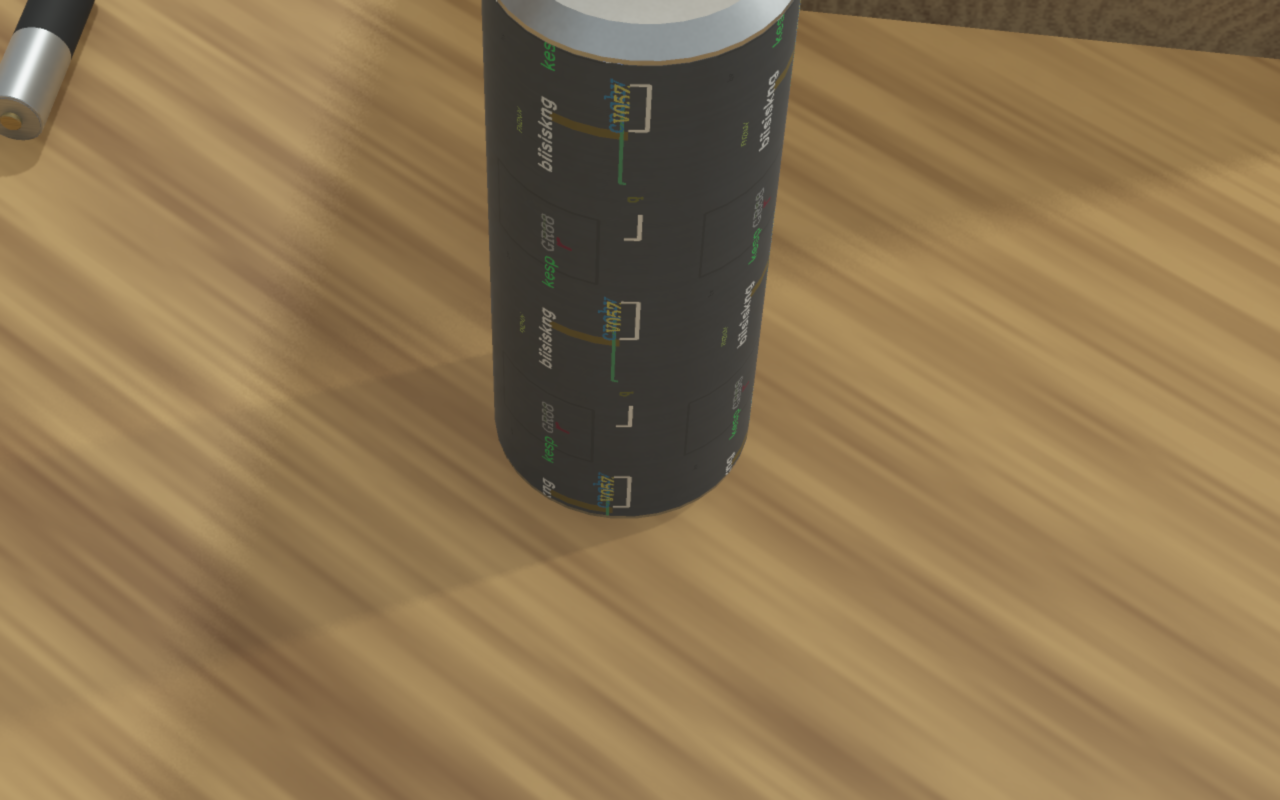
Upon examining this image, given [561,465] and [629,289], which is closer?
[629,289]

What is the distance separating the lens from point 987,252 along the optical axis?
493mm

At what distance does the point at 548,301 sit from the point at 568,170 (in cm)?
3.6

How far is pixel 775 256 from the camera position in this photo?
490 millimetres

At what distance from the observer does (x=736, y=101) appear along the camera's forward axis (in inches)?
13.96

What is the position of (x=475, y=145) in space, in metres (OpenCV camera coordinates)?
(-0.038, -0.059, 0.508)

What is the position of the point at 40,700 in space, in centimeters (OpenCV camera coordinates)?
(-11.4, 5.7, 41.6)

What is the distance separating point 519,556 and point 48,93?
0.534 feet

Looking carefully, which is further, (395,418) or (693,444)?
(395,418)

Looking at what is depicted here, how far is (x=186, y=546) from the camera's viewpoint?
1.437 feet

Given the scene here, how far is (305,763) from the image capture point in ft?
1.343

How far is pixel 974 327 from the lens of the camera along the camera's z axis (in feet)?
1.573

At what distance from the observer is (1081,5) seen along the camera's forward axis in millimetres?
529

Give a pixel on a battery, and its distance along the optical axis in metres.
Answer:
(38, 63), 0.501 metres

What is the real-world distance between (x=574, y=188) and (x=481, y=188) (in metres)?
0.136

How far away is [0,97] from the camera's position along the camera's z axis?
0.493 metres

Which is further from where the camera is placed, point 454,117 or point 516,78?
point 454,117

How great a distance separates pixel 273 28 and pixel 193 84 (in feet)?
0.085
